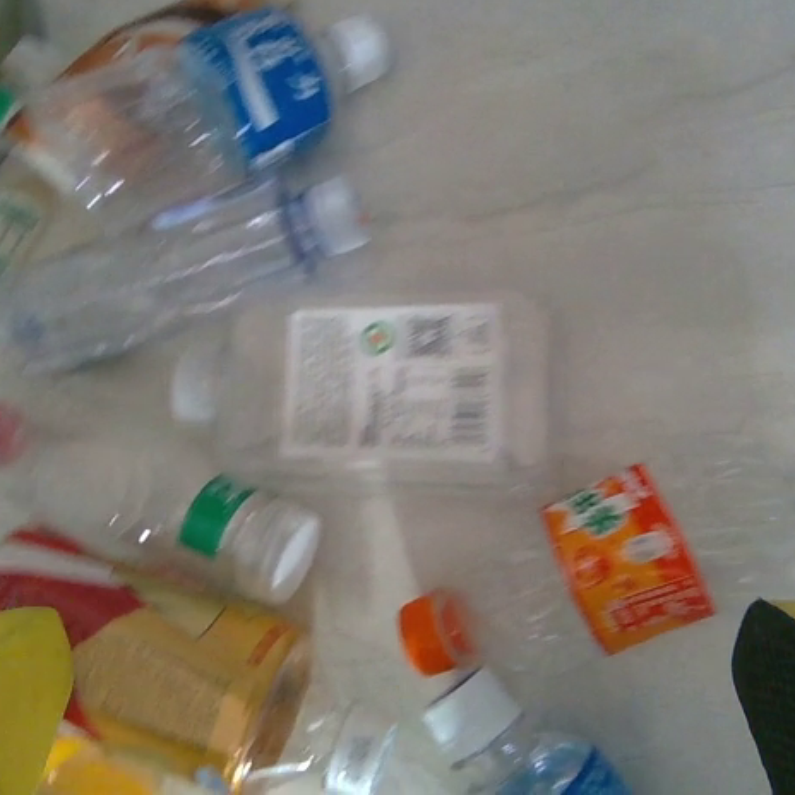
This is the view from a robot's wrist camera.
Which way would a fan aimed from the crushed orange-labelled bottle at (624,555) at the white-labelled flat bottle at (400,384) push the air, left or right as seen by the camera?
left
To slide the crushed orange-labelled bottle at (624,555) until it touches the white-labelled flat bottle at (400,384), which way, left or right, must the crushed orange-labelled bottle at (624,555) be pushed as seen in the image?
left
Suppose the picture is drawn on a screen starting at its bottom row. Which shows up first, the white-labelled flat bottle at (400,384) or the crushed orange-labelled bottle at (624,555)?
the crushed orange-labelled bottle
